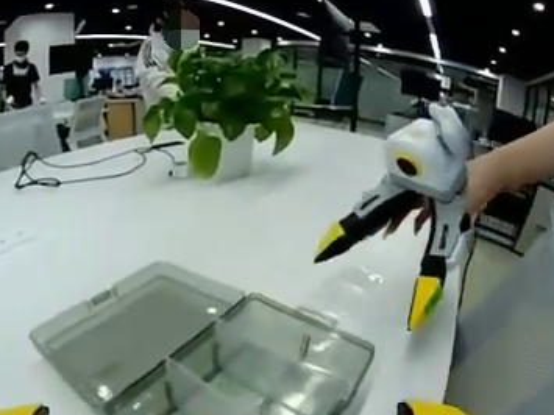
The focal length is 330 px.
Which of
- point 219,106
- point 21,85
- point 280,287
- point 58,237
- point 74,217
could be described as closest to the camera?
point 280,287

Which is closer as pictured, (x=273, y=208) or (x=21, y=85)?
(x=273, y=208)

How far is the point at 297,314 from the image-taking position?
25.5cm

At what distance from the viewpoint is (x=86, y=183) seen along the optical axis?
662 mm

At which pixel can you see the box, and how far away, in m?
[228, 387], 0.223 m

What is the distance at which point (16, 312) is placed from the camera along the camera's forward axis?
0.831 feet

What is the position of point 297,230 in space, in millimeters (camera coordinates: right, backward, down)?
(32, -512, 35)

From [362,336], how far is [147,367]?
0.20 meters

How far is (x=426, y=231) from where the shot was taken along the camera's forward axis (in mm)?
576

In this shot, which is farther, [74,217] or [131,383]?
[74,217]

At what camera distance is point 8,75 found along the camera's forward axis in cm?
254.6

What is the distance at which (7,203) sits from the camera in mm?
534

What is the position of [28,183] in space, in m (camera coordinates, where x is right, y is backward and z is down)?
(-0.599, -0.643, -0.086)

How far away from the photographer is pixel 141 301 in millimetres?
274

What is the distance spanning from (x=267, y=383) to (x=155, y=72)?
4.878 feet

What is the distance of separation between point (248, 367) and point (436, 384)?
0.574 feet

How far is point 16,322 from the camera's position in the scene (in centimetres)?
24.1

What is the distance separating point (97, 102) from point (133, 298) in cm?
283.5
